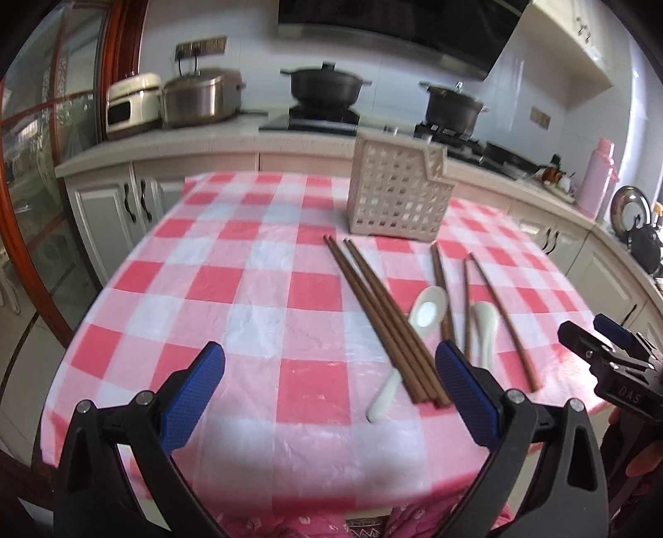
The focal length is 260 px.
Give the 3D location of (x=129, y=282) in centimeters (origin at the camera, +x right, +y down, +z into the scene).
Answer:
(-24.6, 1.3, 24.3)

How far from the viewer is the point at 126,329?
0.639 feet

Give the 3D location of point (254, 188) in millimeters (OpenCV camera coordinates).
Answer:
(-155, -171, 486)

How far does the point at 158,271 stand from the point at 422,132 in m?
0.907

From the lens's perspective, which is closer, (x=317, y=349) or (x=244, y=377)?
(x=244, y=377)

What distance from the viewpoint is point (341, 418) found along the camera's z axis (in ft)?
0.560

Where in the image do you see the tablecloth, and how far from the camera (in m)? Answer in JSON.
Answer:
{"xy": [249, 290], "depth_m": 0.264}

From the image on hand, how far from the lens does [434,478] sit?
132 millimetres

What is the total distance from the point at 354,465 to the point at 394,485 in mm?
34

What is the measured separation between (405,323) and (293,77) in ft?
2.531

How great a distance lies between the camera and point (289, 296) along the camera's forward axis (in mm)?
265

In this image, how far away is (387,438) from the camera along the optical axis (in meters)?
0.160

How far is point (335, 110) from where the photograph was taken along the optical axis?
0.672 metres

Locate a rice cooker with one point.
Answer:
(131, 103)

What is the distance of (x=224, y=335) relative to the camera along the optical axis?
21.6 centimetres

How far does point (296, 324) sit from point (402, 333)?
0.101m

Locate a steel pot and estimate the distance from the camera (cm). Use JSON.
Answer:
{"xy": [200, 97], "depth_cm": 57.7}

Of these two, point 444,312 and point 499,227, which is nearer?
point 444,312

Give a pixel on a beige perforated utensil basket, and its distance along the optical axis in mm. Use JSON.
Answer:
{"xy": [396, 188], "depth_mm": 329}

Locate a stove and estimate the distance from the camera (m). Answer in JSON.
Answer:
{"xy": [325, 125], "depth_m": 0.671}

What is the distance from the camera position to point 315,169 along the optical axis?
0.569 m

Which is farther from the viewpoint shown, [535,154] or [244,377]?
[535,154]
